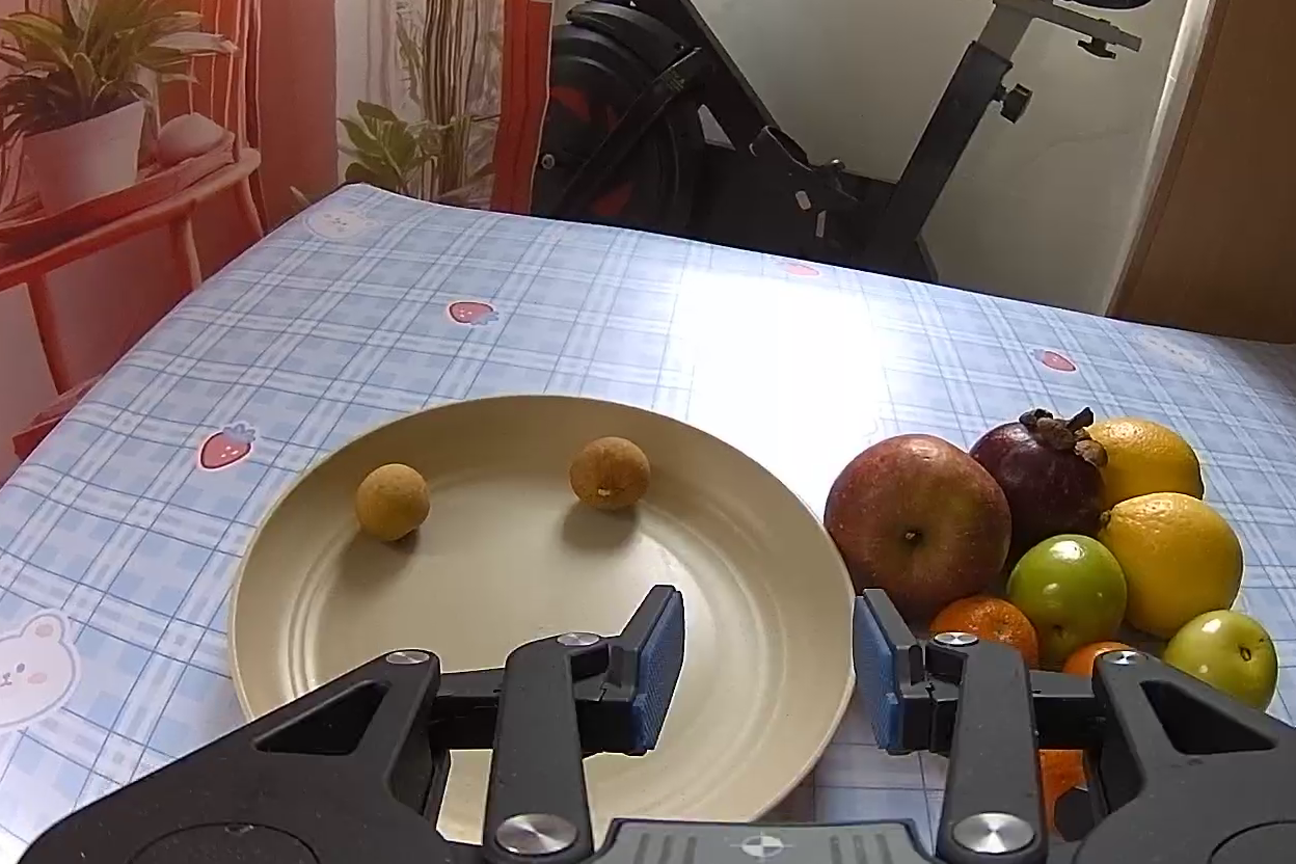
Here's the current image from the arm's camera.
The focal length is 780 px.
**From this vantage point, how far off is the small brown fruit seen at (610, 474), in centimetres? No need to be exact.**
27 cm

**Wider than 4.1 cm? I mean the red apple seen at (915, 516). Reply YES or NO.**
YES

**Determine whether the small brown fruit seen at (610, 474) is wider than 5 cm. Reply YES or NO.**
NO

